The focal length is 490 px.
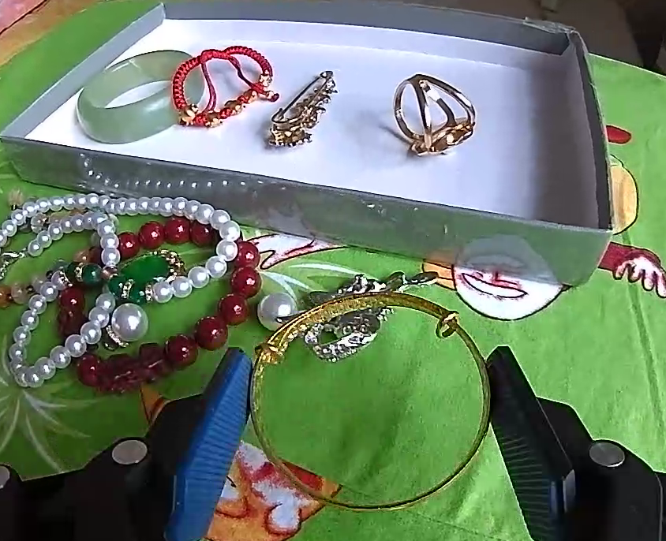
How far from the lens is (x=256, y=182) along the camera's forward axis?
0.564 feet

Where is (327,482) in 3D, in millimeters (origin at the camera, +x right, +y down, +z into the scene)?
(-2, 62, 133)

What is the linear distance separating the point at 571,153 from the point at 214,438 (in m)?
0.201

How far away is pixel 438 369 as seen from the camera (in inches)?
6.03

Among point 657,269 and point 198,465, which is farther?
point 657,269

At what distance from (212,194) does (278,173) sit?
0.041 m

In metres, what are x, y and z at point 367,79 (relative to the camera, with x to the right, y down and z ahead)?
(0.019, -0.109, 0.262)

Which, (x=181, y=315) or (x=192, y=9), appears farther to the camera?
(x=192, y=9)

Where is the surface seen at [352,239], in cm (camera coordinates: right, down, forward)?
(0.7, -1.2, 18.2)

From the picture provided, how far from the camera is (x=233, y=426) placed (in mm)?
103

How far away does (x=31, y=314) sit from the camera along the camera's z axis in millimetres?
167

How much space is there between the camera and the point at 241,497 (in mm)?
131

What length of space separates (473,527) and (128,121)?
0.237 m

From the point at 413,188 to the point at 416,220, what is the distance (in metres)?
0.044

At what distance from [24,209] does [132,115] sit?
0.075 metres

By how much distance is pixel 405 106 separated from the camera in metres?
0.242

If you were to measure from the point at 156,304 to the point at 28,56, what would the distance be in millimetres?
349

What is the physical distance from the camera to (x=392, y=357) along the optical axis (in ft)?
0.515

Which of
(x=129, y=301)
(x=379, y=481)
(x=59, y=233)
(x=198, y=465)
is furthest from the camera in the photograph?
(x=59, y=233)

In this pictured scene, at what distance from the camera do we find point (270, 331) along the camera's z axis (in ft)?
0.547

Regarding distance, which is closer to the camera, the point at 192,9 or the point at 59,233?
the point at 59,233

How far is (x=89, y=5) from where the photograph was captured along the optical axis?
2.990ft

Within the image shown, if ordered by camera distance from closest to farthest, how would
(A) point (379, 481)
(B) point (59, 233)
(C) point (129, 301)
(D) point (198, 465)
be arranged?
1. (D) point (198, 465)
2. (A) point (379, 481)
3. (C) point (129, 301)
4. (B) point (59, 233)
